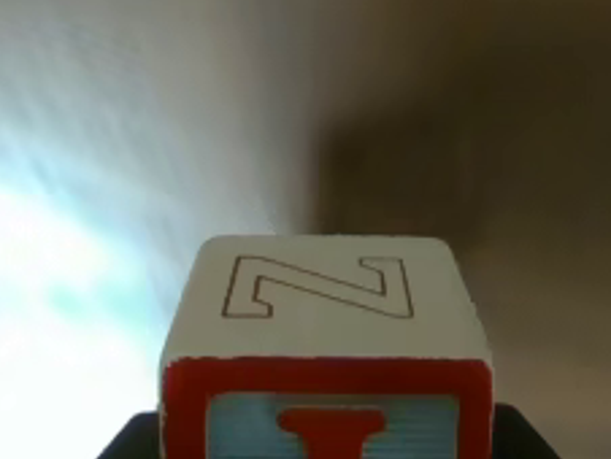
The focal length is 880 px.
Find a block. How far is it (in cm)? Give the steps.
Pixel: (328, 365)
Edges: (163, 434), (487, 434)
Size in the image = 487 − 163 = 324 px
Actual size ≈ 2.9 cm
Distance = focal length × actual size / size in the image = 880 × 2.9 / 324 = 7.9 cm
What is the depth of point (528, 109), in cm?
13.1
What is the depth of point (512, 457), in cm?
8.2
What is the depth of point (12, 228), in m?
0.14
